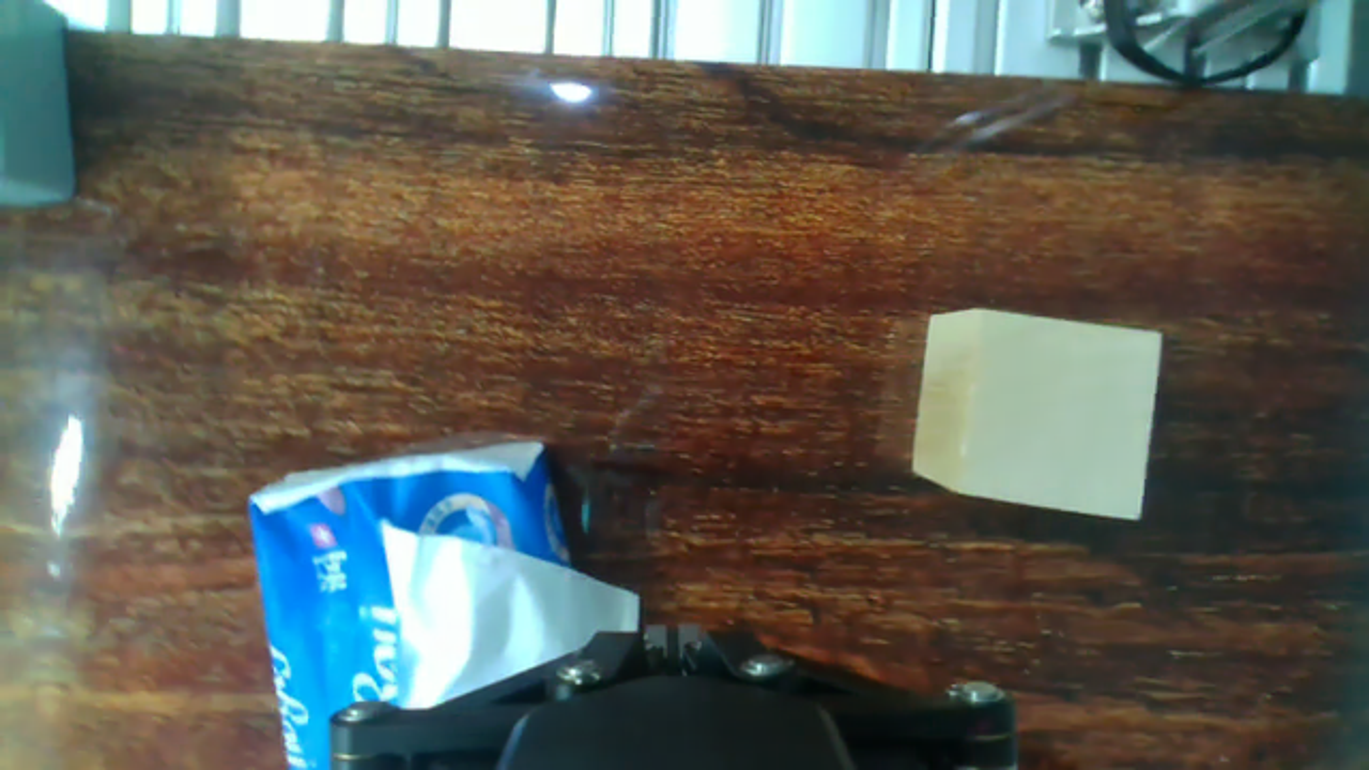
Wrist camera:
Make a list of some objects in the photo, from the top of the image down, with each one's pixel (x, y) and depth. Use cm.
- light wooden block: [1053, 413], 30.4 cm
- blue tissue packet: [334, 632], 32.3 cm

